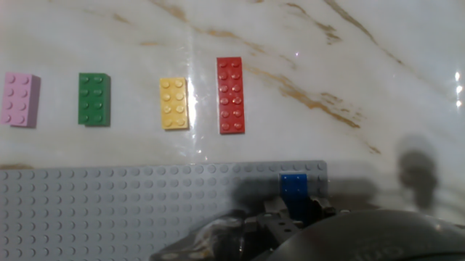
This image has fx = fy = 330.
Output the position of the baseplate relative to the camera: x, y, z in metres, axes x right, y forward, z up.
(-0.092, 0.205, -0.051)

